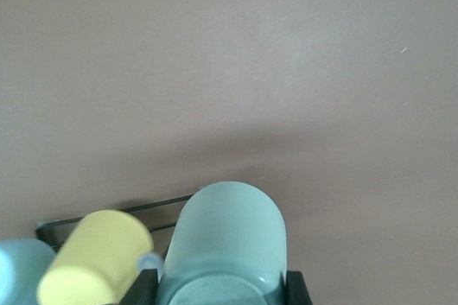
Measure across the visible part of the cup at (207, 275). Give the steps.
Real span ≈ 5.3 cm
Edge pixels: (163, 273), (285, 279)
Span in the image = √((285 − 163)² + (279 − 273)²) = 122 px
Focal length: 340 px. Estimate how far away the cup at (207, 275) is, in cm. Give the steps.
Distance from the camera = focal length × real span ÷ span in the image = 340 × 5.3 ÷ 122 = 14.8 cm
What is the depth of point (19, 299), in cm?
27.6
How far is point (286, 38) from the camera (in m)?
0.36
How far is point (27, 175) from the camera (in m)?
0.40
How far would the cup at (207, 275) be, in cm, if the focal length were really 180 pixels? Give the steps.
Distance from the camera = focal length × real span ÷ span in the image = 180 × 5.3 ÷ 122 = 7.8 cm
